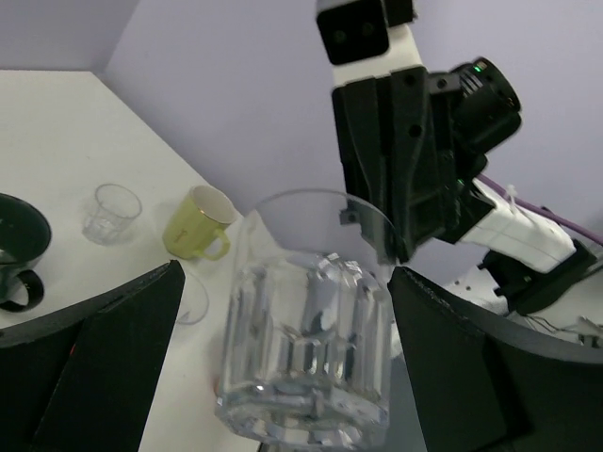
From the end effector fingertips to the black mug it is thirty-eight centimetres.
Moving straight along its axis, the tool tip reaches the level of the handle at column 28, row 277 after ten centimetres.
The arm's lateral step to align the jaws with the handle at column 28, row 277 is twenty-six centimetres left.
